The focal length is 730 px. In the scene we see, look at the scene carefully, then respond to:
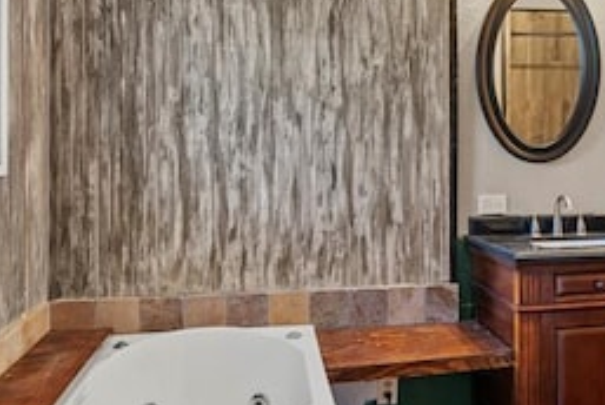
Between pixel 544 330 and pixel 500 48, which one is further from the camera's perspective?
pixel 500 48

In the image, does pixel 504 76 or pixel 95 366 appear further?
pixel 504 76

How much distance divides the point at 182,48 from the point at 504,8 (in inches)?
56.2

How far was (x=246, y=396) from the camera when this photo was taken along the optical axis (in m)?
2.81

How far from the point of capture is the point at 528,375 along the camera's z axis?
8.69ft

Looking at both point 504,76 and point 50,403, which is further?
point 504,76

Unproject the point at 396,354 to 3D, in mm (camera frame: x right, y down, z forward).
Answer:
(363, 560, 2747)

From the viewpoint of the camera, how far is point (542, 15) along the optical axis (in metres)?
3.20

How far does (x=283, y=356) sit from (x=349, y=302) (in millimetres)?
484

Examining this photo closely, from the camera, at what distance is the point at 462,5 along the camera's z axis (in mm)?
3173

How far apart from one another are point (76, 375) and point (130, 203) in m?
0.77

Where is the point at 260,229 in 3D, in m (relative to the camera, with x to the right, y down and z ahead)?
(-0.16, 0.10, 3.09)

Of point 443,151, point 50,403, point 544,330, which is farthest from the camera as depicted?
point 443,151

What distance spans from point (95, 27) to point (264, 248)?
110 centimetres

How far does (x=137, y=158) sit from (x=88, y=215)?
0.29m

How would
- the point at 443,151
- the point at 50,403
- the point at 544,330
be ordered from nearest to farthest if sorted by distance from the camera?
the point at 50,403 < the point at 544,330 < the point at 443,151

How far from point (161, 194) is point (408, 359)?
1179 millimetres

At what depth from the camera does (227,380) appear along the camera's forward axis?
282 centimetres

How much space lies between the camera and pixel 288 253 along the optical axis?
3104mm

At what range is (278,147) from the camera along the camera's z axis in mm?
3063

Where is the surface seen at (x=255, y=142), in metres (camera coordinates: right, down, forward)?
(-0.18, -0.25, 3.05)

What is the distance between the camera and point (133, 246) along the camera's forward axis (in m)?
3.06

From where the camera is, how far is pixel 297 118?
10.0ft
